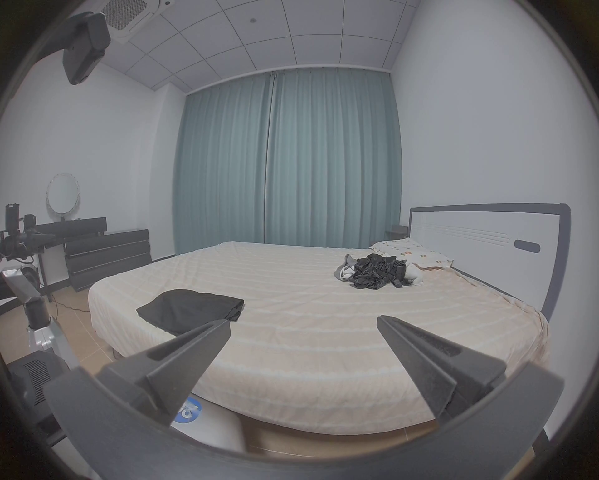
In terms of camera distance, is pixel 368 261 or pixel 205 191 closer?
pixel 368 261

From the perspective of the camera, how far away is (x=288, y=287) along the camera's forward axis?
703 mm

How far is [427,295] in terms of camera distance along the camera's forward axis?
1.903ft

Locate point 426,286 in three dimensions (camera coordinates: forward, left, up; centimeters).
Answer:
(66.6, -63.7, -23.0)

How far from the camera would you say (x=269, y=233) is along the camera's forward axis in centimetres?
205.5

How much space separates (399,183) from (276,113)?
179.9 cm

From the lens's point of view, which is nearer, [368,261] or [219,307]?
[219,307]

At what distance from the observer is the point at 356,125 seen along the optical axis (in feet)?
5.505

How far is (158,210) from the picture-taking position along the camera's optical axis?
1.943 metres

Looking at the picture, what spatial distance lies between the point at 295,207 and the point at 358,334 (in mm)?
1711

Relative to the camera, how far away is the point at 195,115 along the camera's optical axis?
190.2 centimetres

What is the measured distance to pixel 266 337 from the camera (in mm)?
385

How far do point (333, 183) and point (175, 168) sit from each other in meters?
2.469

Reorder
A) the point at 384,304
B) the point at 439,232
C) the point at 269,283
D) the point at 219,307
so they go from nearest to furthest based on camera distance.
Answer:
1. the point at 219,307
2. the point at 384,304
3. the point at 269,283
4. the point at 439,232

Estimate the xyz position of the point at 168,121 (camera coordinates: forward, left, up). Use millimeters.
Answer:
(1729, 2045, 1858)

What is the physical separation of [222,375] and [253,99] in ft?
9.053

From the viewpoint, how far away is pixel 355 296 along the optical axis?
24.55 inches

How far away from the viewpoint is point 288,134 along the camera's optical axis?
181.5 cm

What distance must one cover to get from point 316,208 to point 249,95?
1900 millimetres

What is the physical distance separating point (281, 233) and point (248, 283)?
1.346 metres

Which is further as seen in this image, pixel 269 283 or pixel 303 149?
pixel 303 149

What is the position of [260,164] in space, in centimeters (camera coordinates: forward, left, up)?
(192.2, 50.2, 96.8)

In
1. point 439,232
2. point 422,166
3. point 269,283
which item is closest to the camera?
point 269,283
